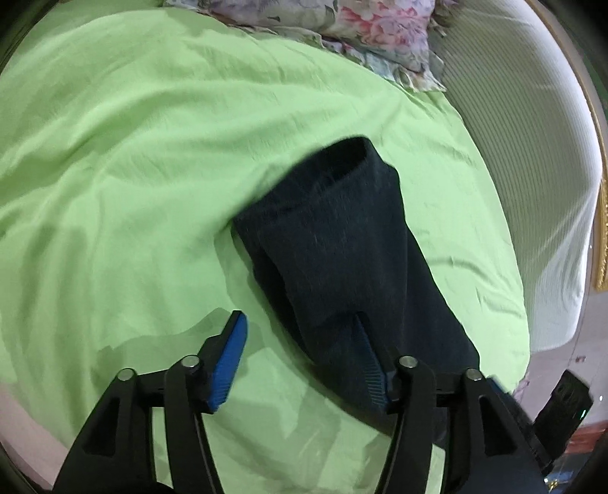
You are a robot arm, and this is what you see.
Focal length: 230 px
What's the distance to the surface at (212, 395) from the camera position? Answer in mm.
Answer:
62 mm or so.
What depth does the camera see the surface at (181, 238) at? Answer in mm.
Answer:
I'd estimate 125 mm.
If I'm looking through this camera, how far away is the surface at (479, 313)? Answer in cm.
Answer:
34.9 cm.
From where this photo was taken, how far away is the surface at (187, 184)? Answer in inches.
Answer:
Roughly 5.1 in.
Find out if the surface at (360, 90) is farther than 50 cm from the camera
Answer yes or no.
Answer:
no
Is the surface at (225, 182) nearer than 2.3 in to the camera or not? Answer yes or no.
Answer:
no
